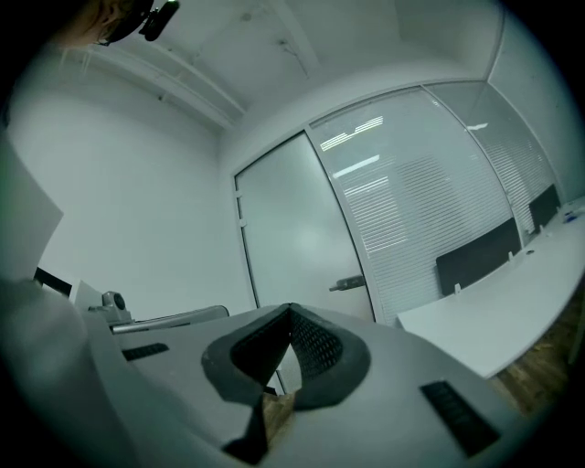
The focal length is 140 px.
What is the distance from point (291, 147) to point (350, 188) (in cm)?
72.5

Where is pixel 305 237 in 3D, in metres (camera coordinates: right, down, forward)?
(0.101, 0.020, 1.033)

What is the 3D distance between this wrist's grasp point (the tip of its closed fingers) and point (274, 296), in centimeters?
110.5

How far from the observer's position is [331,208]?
964 mm

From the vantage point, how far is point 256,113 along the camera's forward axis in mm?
1533

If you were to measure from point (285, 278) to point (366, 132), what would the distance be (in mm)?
1348

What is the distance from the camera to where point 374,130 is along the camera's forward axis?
856 mm

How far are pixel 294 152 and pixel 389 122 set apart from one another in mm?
874

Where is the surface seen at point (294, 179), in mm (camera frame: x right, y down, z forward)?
(21, -472, 1135)

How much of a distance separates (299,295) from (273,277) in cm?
26.5

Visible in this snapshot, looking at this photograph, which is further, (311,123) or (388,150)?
(311,123)

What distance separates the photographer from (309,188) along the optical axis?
106.1cm

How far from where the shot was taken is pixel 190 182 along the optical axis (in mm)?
1235

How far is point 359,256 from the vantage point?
32.51 inches

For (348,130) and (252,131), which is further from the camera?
(252,131)

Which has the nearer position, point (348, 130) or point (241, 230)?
point (348, 130)

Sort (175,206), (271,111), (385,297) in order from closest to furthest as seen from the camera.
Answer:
(385,297) < (175,206) < (271,111)

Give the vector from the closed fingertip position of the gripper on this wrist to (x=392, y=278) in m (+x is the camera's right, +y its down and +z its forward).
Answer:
(0.631, 0.220, 0.622)

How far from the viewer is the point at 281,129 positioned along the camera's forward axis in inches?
50.01

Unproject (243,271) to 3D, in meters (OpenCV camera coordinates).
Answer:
(-0.463, 0.356, 1.247)

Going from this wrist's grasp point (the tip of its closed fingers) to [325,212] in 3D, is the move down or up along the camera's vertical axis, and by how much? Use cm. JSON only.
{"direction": "up", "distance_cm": 21.3}

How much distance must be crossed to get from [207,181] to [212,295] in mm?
1297

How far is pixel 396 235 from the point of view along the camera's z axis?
0.751m

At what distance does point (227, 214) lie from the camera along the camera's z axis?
1.450 meters

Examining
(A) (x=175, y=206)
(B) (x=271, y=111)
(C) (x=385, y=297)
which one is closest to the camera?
(C) (x=385, y=297)

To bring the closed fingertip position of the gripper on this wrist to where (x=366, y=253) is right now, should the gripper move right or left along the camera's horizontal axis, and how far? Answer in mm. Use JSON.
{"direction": "right", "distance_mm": 480}

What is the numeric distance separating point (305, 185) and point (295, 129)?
2.162 ft
